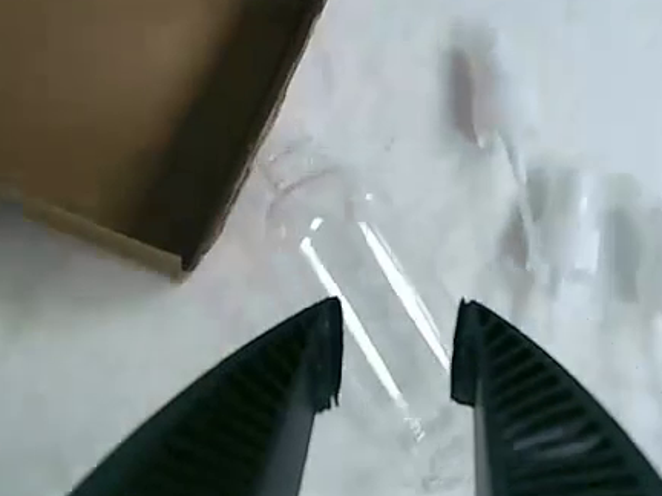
### From the camera's point of view, which is nearer: pixel (563, 489) or pixel (356, 380)?
A: pixel (356, 380)
B: pixel (563, 489)
B

### Need the closer of pixel (632, 115) and pixel (645, 487) to the camera.
A: pixel (645, 487)
B: pixel (632, 115)
A

### So how far away from us is pixel (437, 354) in this picture?
A: 230 millimetres
B: 143 millimetres
C: 370 millimetres
D: 89 millimetres
A

### Distance from camera to pixel (356, 156): does it exceed 500 millimetres?
A: No
B: Yes
A

### Quick one: depth of pixel (383, 147)?
A: 234 millimetres
B: 407 millimetres
C: 134 millimetres
D: 77 millimetres
A

